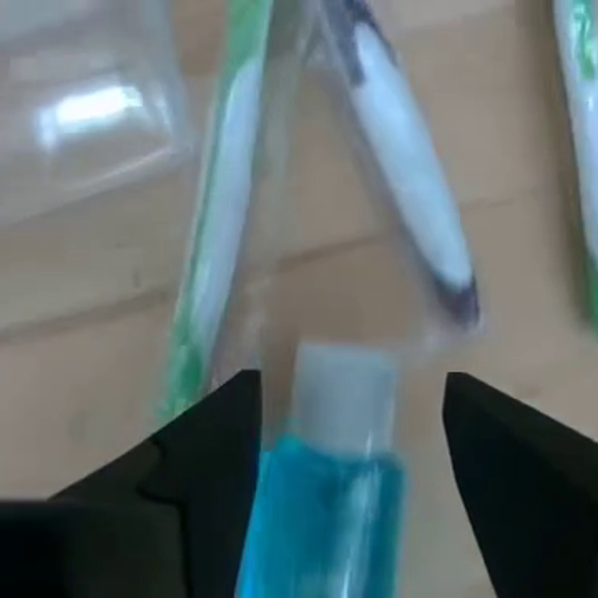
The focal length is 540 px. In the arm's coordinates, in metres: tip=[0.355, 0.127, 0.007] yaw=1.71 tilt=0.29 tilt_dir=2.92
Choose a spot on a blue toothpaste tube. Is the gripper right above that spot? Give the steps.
Blue toothpaste tube: pixel (323, 484)
Going straight down, the gripper lands at: (354, 392)
Error right in the image ≈ -0.007 m
Error up in the image ≈ -0.018 m
Image right, in the arm's axes = (cos(yaw), sin(yaw)) = (cos(1.71), sin(1.71)) = (-0.139, 0.990)
Image up, in the arm's axes = (-sin(yaw), cos(yaw)) = (-0.990, -0.139)
Move = error right × image right + error up × image up = -0.007 × (-0.139, 0.990) + (-0.018) × (-0.990, -0.139) = (0.019, -0.004) m
New position = tip + move = (0.355, 0.127) + (0.019, -0.004) = (0.374, 0.123) m
Distance to move = √(0.019² + (-0.004)²) = 0.019 m
Lined up (within 0.02 m)? 0.019 < 0.02, so yes
